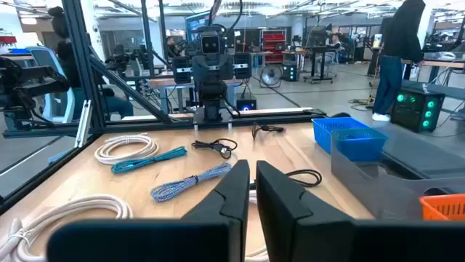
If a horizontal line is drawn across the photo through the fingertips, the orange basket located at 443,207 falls below it.
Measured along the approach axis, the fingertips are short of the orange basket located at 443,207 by 13.4 cm.
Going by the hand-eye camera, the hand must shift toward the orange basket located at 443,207 down.
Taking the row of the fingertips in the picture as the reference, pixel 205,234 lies below it.
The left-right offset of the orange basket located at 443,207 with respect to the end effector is 24.3 cm right.
